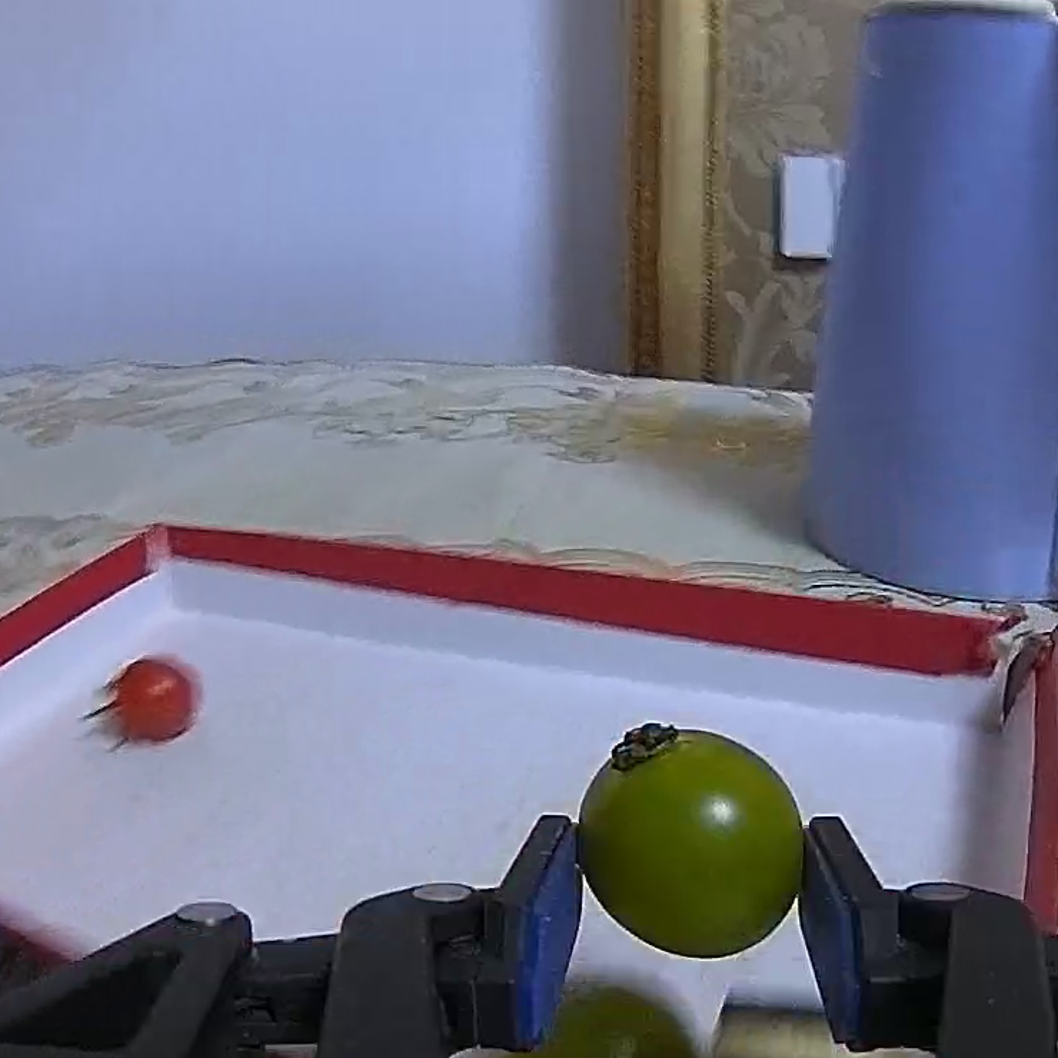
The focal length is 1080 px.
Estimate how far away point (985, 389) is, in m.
0.37
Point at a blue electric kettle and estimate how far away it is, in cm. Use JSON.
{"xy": [1014, 346], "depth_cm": 36.2}
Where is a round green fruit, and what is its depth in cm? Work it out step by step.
Location: (688, 824)
Endpoints: (672, 953), (709, 732)
Span in the image = √((709 - 672)² + (953 - 732)²) = 224 px
True span ≈ 2.9 cm
Depth = focal length · true span / span in the image = 1080 · 2.9 / 224 = 14.0 cm
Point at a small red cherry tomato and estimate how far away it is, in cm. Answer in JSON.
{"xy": [156, 695], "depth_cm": 28.9}
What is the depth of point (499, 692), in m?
0.33
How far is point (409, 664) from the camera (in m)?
0.34
